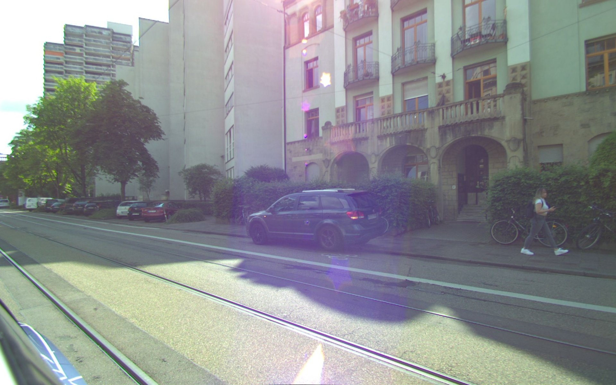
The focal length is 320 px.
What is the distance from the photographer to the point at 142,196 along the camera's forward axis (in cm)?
4339

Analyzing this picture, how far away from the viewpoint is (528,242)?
7.68 meters

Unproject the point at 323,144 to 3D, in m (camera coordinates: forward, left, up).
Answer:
(18.70, -1.18, 2.68)

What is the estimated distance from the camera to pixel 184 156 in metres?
38.5

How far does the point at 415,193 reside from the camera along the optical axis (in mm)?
12493

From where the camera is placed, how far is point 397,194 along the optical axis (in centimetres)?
1142

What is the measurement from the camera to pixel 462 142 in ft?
49.4

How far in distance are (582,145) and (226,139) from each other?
2825 cm

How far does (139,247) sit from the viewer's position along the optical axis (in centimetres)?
1025

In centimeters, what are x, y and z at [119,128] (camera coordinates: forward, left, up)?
(2807, 1613, 534)

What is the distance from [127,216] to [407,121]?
20710 millimetres

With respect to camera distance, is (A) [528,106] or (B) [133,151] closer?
(A) [528,106]

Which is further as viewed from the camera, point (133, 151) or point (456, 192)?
point (133, 151)

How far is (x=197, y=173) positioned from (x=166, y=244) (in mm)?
20351

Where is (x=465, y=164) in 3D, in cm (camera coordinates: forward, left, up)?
(1641, -830, 134)

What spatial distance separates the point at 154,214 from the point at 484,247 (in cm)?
1963

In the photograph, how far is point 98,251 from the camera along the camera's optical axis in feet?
30.8

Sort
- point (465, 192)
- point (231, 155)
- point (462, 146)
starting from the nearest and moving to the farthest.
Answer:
point (462, 146) < point (465, 192) < point (231, 155)

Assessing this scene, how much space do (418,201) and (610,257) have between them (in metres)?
5.95

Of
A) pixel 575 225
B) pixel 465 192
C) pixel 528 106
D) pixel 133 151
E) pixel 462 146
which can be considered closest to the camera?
pixel 575 225

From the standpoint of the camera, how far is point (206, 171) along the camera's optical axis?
3417 centimetres

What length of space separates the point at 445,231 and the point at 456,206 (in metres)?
3.93

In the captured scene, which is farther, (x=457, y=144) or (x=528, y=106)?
(x=457, y=144)
